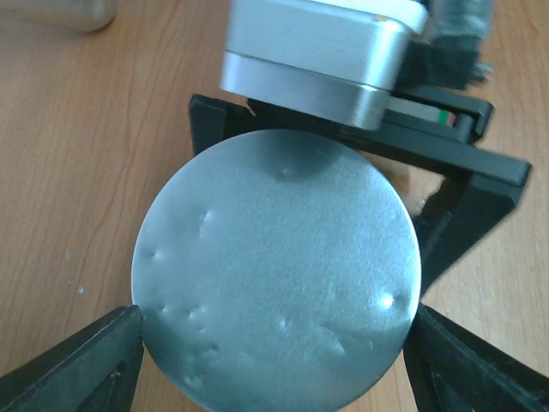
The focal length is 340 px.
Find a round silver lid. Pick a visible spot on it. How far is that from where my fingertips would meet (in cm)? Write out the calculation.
Where the fingertips would meet: at (273, 328), depth ≈ 9.5 cm
Round silver lid: at (277, 272), depth ≈ 9.1 cm
Ahead = object depth - fingertip depth = 9.1 - 9.5 = -0.4 cm
Right of the fingertips ≈ 0.1 cm
Down from the fingertips ≈ -1.7 cm
Total distance = √(ahead² + right² + down²) = √((-0.4)² + 0.1² + (-1.7)²) = 1.7 cm
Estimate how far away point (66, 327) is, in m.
0.20
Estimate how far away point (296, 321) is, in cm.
8.8
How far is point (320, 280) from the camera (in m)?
0.09
